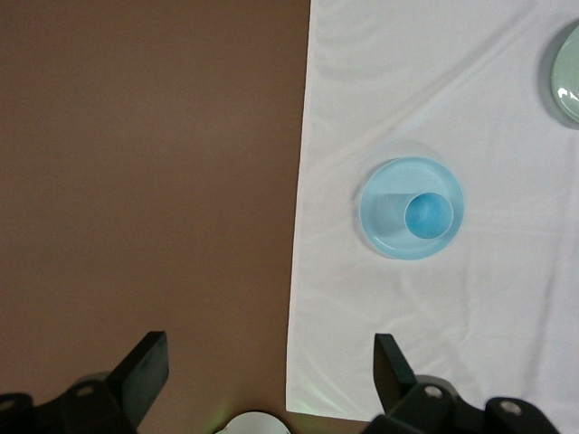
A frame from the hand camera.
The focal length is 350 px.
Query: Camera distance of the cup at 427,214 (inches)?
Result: From the lens, the cup at 427,214 is about 23.9 in away.
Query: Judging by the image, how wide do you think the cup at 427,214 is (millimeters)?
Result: The real-world width of the cup at 427,214 is close to 77 mm.
